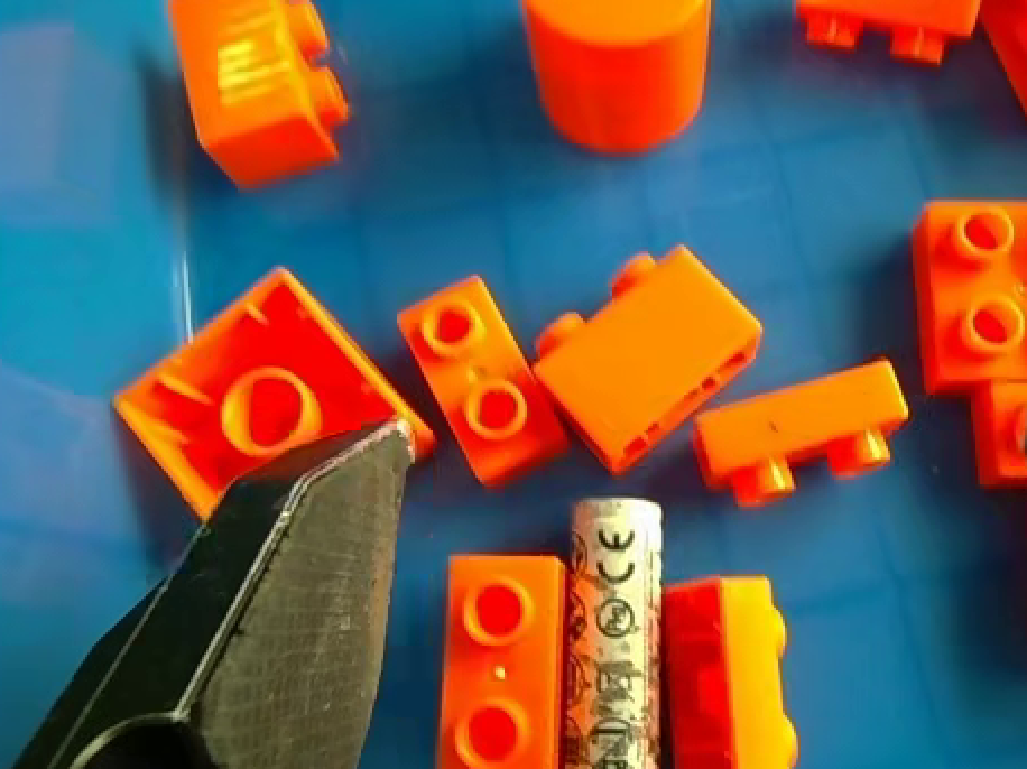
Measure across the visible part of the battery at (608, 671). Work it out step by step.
True size ≈ 1.3 cm
Endpoints: (569, 671), (661, 671)
Size in the image = 661 - 569 = 92 px
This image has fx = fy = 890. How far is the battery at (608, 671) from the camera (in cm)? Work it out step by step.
Depth = focal length × true size / size in the image = 890 × 1.3 / 92 = 12.6 cm
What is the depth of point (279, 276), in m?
0.129
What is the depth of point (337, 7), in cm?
16.9
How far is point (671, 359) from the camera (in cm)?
13.2
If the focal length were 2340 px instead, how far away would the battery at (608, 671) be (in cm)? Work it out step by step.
Depth = focal length × true size / size in the image = 2340 × 1.3 / 92 = 33.1 cm
